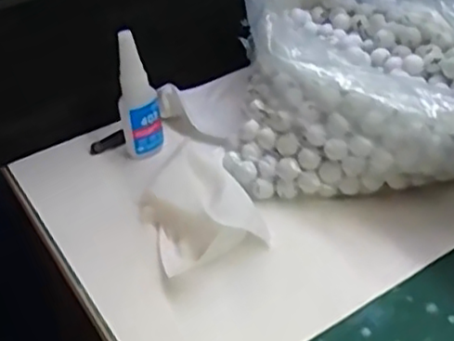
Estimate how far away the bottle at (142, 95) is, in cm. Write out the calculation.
Edges: (126, 29), (146, 157)
Physical size ≈ 10.4 cm
Size in pixels = √((146 - 126)² + (157 - 29)²) = 130 px
Focal length ≈ 670 px
Distance from the camera = focal length × physical size / size in pixels = 670 × 10.4 / 130 = 53.6 cm
